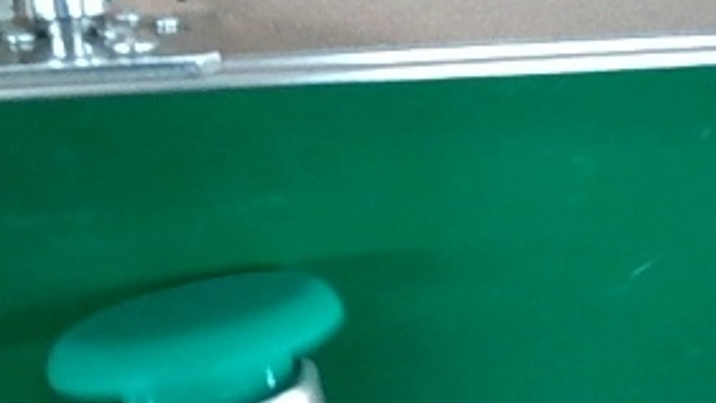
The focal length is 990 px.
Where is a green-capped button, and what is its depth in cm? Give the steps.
Location: (200, 350)
Endpoints: (53, 386), (342, 314)
Apparent size = sqrt((342 - 53)^2 + (386 - 314)^2) = 298 px
Real size ≈ 3.8 cm
Distance = focal length * real size / apparent size = 990 * 3.8 / 298 = 12.6 cm
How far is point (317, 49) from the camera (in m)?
0.21
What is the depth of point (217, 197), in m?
0.14
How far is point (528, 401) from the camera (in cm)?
16.4
